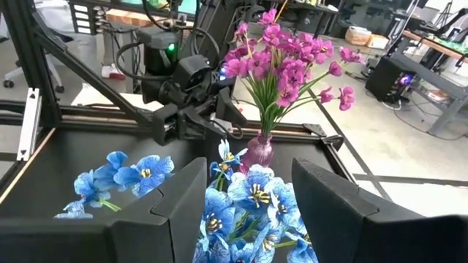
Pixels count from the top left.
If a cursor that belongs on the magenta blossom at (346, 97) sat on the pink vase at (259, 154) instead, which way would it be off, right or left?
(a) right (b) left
b
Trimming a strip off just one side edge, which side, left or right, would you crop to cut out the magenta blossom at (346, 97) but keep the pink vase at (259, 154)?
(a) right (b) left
a
